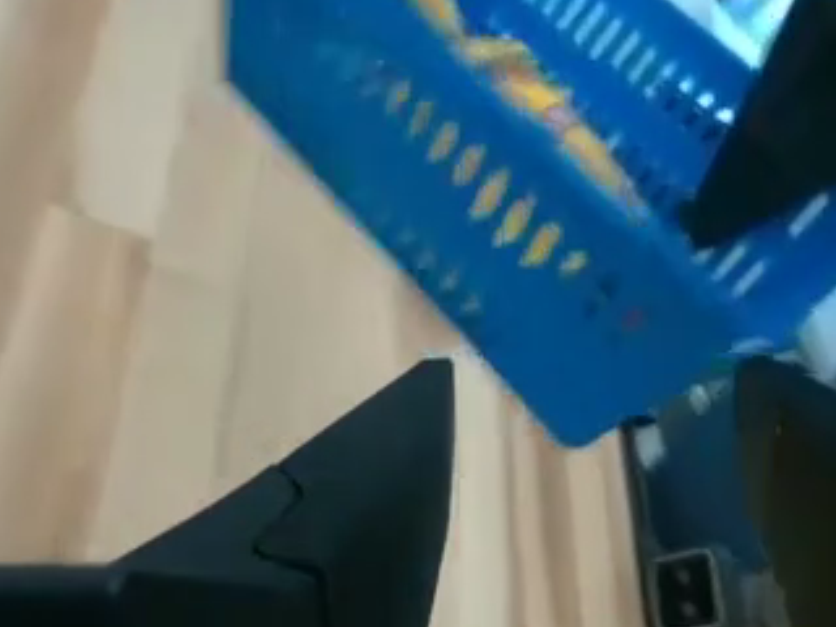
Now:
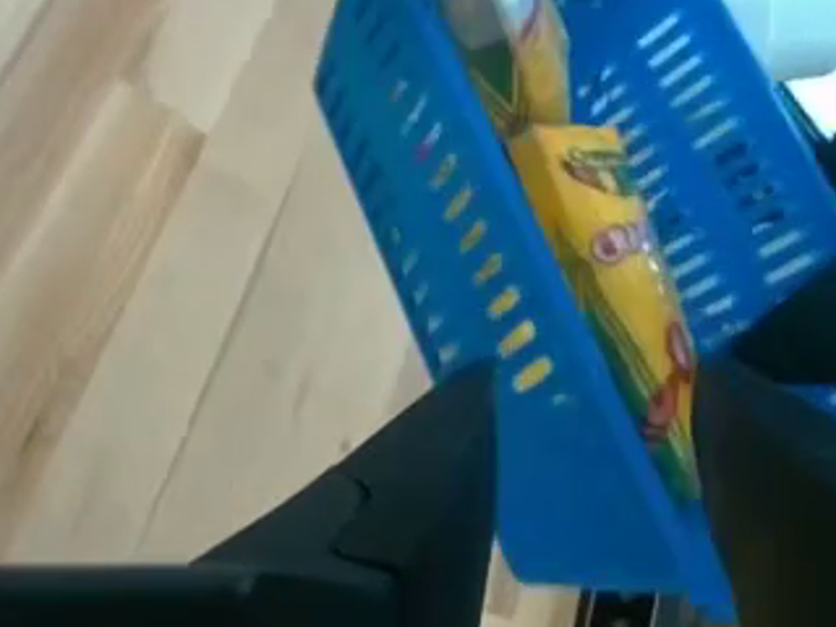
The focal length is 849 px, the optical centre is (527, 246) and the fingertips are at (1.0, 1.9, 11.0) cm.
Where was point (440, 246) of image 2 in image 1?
[410, 172]
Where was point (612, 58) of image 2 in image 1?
[496, 7]
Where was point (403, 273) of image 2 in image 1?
[383, 225]
